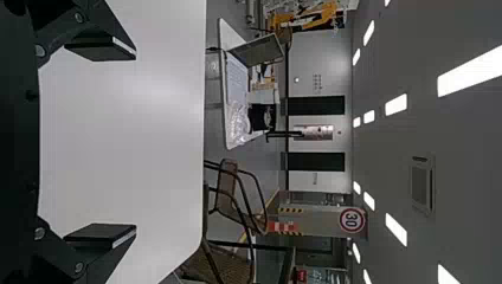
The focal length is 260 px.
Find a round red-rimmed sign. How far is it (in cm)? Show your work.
Location: (353, 219)
Opposite edges: (340, 220), (365, 220)
Apparent size = 365 - 340 = 25 px
Real size ~ 43.3 cm
Depth = focal length * real size / apparent size = 260 * 43.3 / 25 = 450.3 cm
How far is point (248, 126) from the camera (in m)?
1.50
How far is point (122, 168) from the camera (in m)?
0.42
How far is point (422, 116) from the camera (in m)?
3.87
